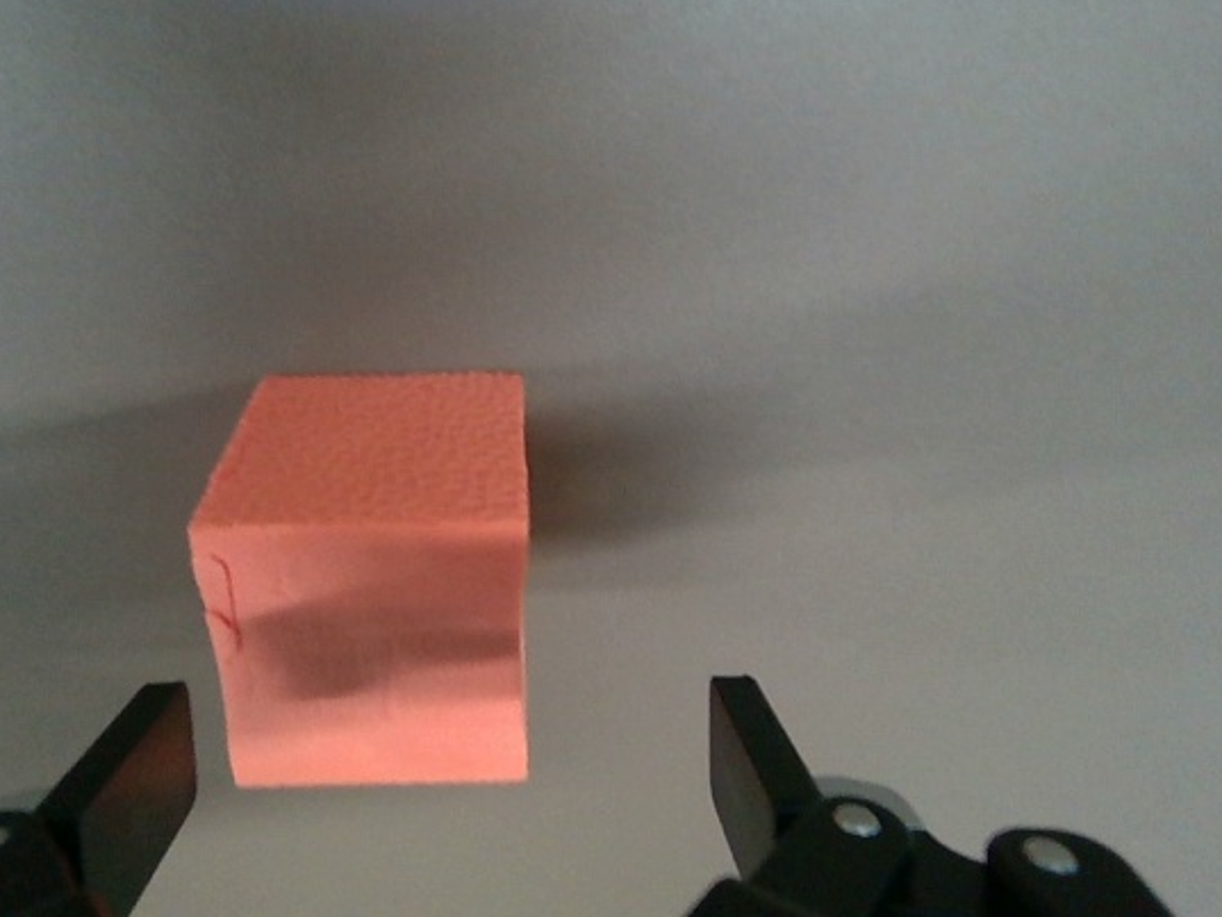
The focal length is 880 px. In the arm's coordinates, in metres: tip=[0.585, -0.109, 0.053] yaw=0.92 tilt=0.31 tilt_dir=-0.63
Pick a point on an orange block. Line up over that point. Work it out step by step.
Orange block: pixel (374, 579)
Spot straight below the gripper: (454, 667)
Error right in the picture ≈ -0.014 m
Error up in the picture ≈ 0.021 m
Picture right, in the arm's axes = (cos(yaw), sin(yaw)) = (cos(0.92), sin(0.92)) = (0.606, 0.796)
Picture up, in the arm's axes = (-sin(yaw), cos(yaw)) = (-0.796, 0.606)
Move = error right × picture right + error up × picture up = -0.014 × (0.606, 0.796) + 0.021 × (-0.796, 0.606) = (-0.025, 0.002) m
Goal = tip + move = (0.585, -0.109) + (-0.025, 0.002) = (0.560, -0.107) m
Length of the move = √((-0.025)² + 0.002²) = 0.025 m
Already lined up (within 0.02 m)? 0.025 ≥ 0.02, so no
